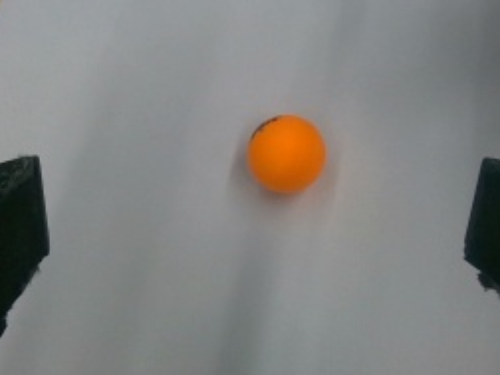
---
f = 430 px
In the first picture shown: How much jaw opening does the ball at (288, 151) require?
About 3.9 cm.
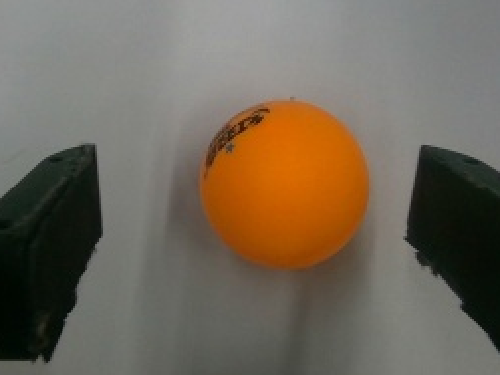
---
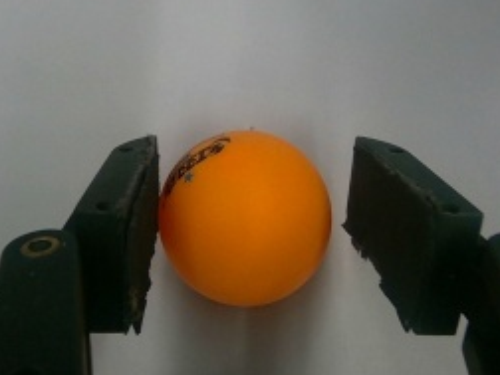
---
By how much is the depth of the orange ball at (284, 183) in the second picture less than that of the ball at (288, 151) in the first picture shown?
11.9 cm.
